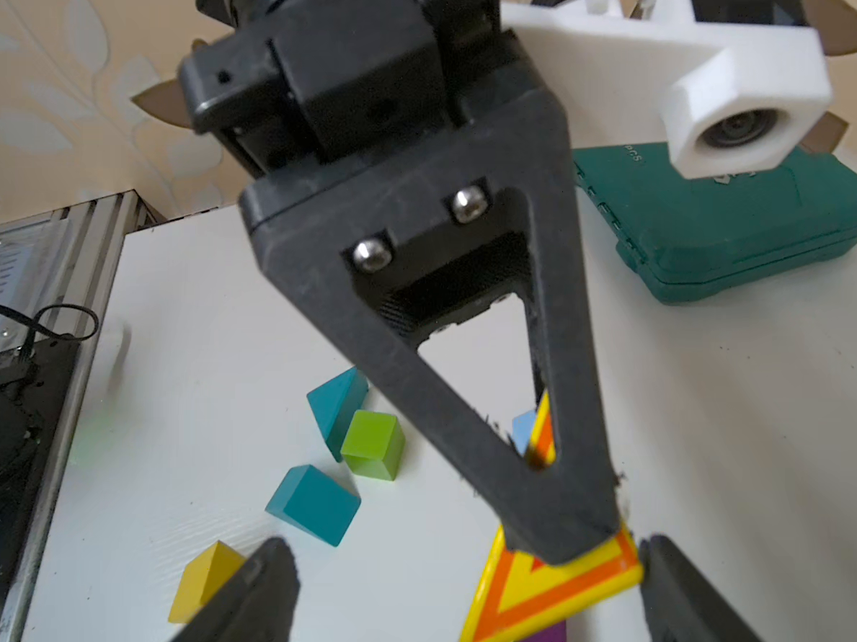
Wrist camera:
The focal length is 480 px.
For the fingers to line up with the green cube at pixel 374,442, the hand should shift 55 mm left.
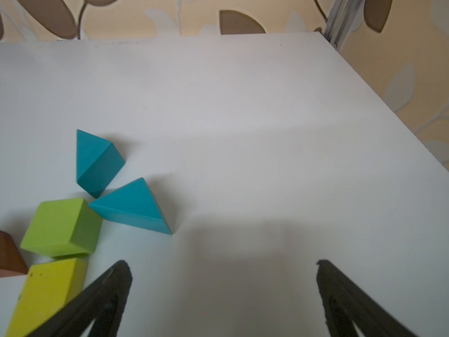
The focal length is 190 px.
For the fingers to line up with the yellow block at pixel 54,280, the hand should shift 113 mm left.
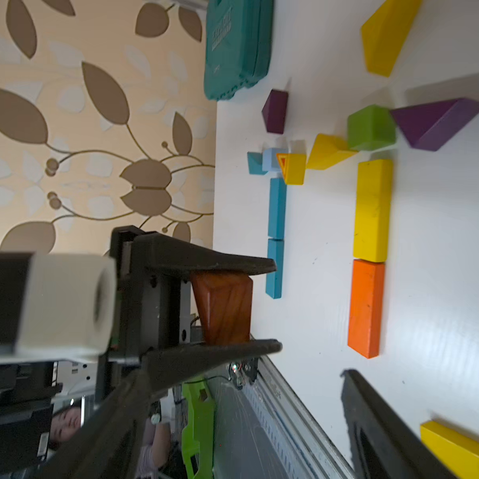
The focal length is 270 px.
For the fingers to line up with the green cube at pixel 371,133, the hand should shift 113 mm right.
